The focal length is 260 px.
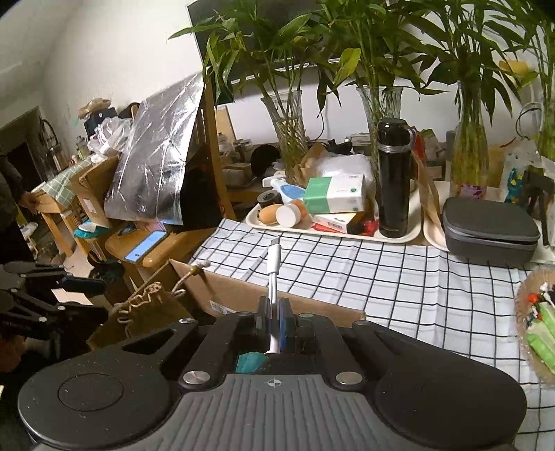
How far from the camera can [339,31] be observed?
1.364 feet

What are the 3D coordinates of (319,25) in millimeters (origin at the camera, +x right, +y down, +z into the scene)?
(93, -448, 396)

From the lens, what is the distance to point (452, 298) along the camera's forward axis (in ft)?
1.145

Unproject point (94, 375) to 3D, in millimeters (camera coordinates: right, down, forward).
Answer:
(-45, 33, 46)

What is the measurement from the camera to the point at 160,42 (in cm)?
109.9

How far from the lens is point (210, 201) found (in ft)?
2.882

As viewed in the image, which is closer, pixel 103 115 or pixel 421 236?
pixel 421 236

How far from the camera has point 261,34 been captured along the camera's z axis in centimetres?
47.4

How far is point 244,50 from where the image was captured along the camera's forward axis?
0.521 meters

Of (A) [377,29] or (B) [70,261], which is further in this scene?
(B) [70,261]

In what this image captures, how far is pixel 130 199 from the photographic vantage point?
2.729ft

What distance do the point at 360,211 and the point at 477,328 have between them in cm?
34.3

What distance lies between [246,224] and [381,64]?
1.684ft

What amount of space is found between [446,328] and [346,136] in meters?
1.009

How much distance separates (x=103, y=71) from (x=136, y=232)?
169.2 cm

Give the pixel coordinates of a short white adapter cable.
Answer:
(274,277)

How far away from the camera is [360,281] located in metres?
0.443

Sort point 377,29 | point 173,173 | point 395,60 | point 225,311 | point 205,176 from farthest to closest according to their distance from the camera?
point 205,176
point 173,173
point 395,60
point 377,29
point 225,311
